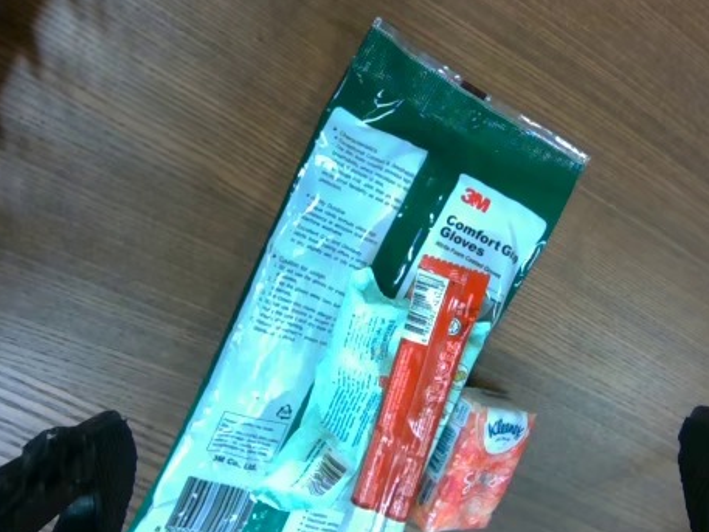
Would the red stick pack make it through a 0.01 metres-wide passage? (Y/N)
N
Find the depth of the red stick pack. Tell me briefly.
About 0.230 metres from the camera.
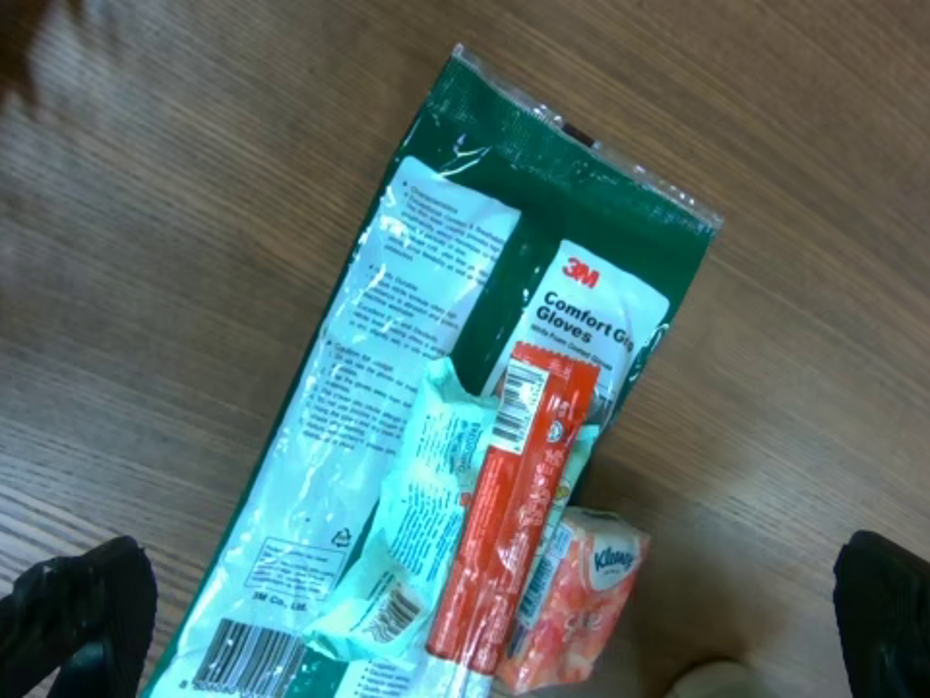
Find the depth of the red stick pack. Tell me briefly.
About 0.230 metres from the camera.
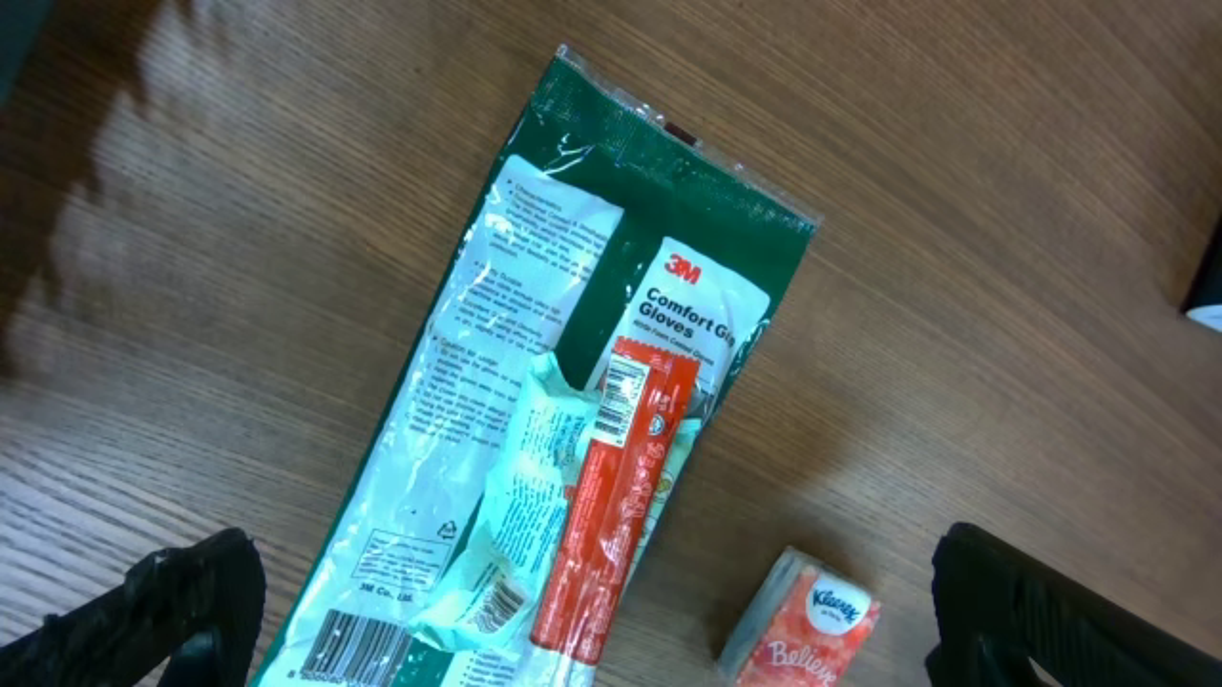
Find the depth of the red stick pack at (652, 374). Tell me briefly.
About 0.230 metres from the camera.
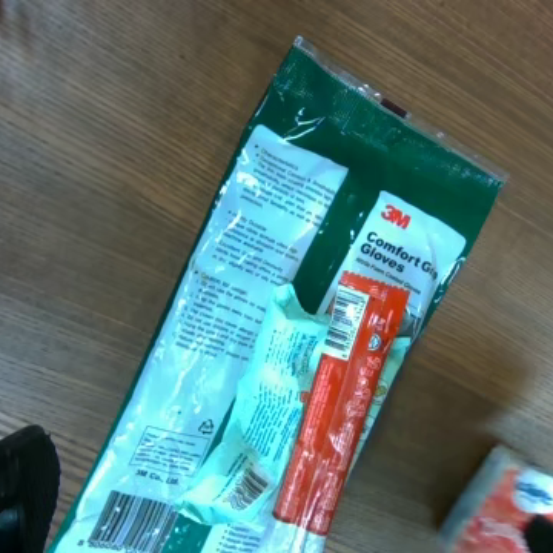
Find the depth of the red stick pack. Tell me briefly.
About 0.229 metres from the camera.
